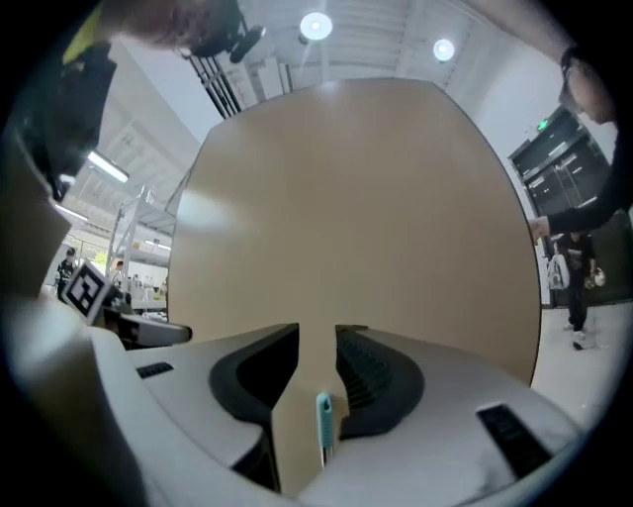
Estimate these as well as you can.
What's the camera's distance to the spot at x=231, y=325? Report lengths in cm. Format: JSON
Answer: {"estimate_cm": 23}
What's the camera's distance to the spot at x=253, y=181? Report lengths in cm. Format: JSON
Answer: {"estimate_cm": 28}
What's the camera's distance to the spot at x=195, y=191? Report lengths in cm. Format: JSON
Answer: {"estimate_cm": 34}
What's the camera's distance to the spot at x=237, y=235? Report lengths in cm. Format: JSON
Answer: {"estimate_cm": 27}
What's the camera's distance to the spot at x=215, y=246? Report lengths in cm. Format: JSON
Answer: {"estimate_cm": 27}
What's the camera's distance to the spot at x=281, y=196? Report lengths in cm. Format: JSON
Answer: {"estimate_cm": 26}
